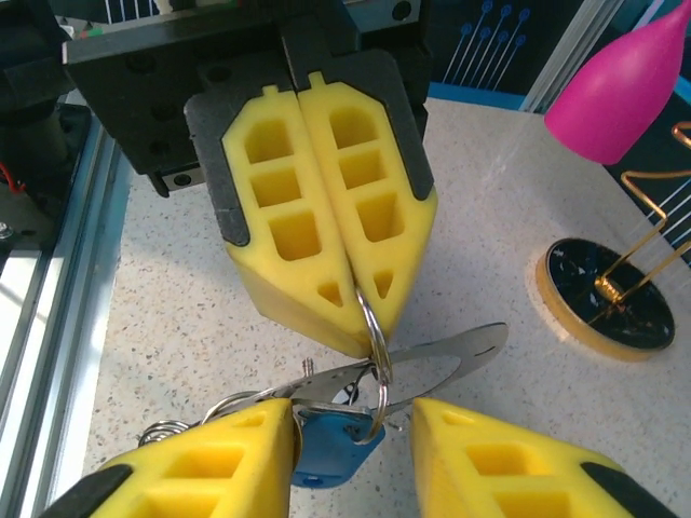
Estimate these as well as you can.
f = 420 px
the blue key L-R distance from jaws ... Left 0.5 cm
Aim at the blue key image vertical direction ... Down
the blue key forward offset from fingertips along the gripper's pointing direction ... 0.7 cm
